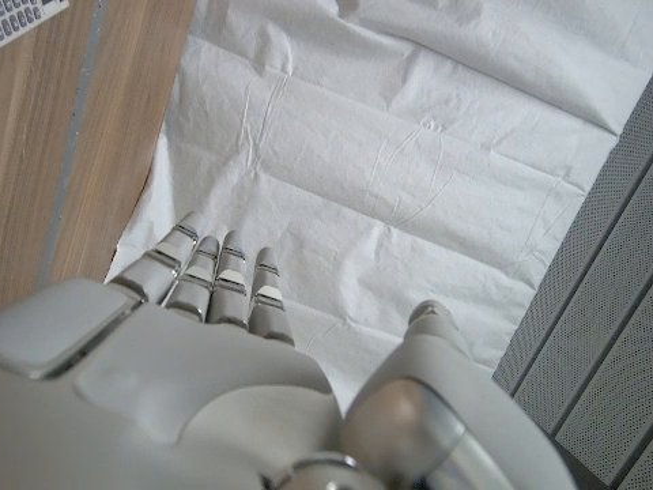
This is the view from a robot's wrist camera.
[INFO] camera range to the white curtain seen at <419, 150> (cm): 65
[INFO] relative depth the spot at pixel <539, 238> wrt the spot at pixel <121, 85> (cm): 38
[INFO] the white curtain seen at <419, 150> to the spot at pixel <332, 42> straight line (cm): 25
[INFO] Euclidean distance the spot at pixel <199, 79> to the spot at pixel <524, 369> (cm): 165
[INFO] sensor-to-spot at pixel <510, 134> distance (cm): 68
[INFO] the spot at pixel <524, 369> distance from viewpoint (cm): 148
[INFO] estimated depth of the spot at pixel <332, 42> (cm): 56
